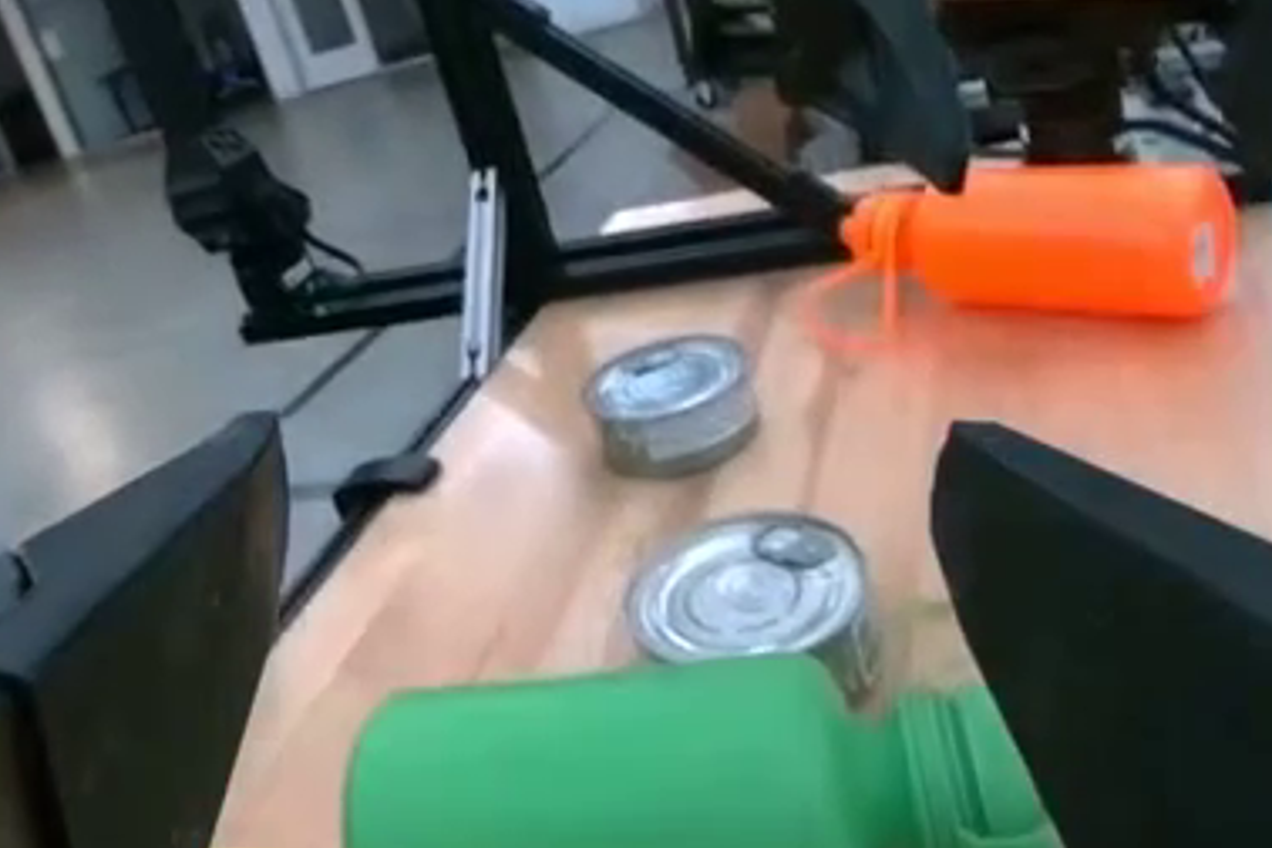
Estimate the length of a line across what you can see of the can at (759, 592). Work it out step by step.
Actual span ≈ 8.6 cm
Endpoints: (639, 569), (874, 614)
Span in pixels = √((874 - 639)² + (614 - 569)²) = 239 px
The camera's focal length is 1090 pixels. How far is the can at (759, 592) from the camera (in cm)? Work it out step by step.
Distance from the camera = focal length · actual span / span in pixels = 1090 · 8.6 / 239 = 39.2 cm
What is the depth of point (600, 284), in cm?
77.1
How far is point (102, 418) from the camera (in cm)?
343.0
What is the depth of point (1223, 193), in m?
0.51
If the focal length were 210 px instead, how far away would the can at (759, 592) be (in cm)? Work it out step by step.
Distance from the camera = focal length · actual span / span in pixels = 210 · 8.6 / 239 = 7.6 cm
